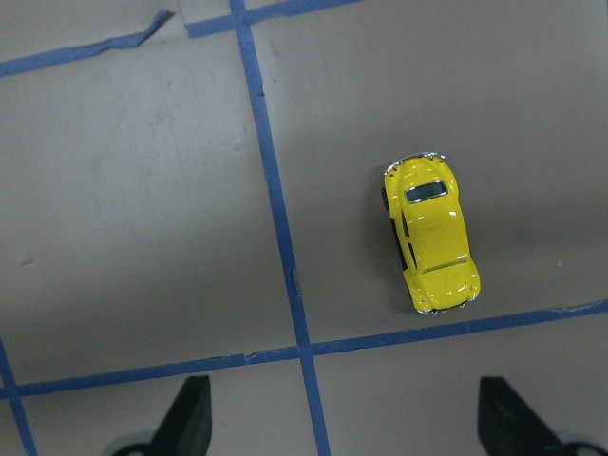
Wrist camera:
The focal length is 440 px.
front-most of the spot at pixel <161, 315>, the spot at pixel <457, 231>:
The spot at pixel <457, 231>
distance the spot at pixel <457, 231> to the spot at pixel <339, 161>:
9 cm
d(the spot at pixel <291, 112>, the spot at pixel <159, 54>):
10 cm
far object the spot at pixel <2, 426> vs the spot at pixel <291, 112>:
The spot at pixel <2, 426>
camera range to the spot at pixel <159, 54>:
30 cm
